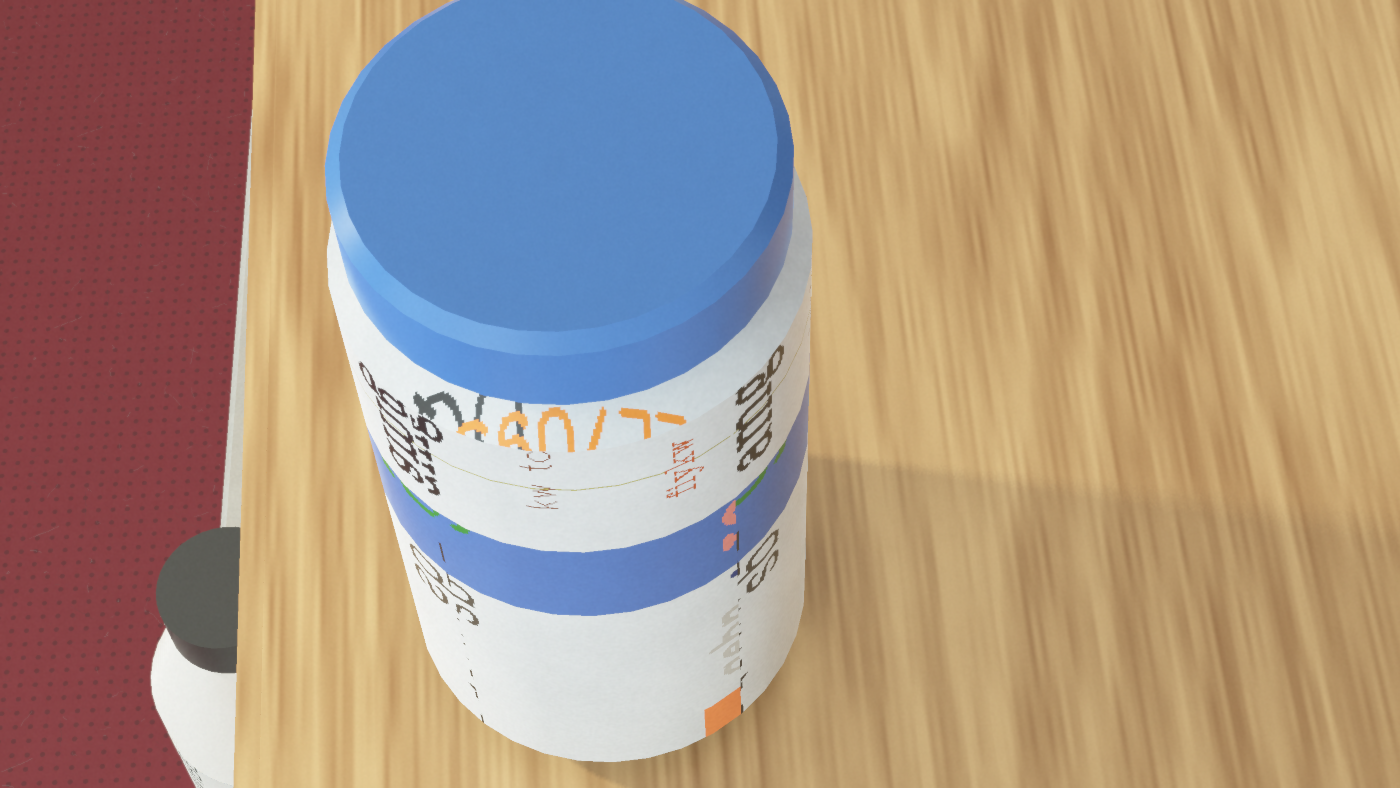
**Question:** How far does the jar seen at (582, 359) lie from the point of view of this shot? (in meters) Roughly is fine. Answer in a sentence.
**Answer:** From where the picture was taken, the jar seen at (582, 359) is about 0.29 meters away.

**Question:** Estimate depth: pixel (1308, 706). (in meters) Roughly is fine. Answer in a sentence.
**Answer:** In camera coordinates, pixel (1308, 706) has a depth of 0.39 meters.

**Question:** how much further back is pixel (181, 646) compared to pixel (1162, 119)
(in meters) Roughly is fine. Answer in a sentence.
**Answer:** With pixel (1162, 119) set to zero depth, pixel (181, 646) sits at 0.10 meters.

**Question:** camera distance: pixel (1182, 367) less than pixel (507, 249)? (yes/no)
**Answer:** No

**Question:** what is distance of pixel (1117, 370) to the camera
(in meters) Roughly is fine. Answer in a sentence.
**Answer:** The estimated depth of pixel (1117, 370) from the camera is 0.43 meters.

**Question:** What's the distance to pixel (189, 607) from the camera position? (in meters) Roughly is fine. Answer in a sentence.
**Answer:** Relative to the camera, pixel (189, 607) sits at a depth of 0.56 meters.

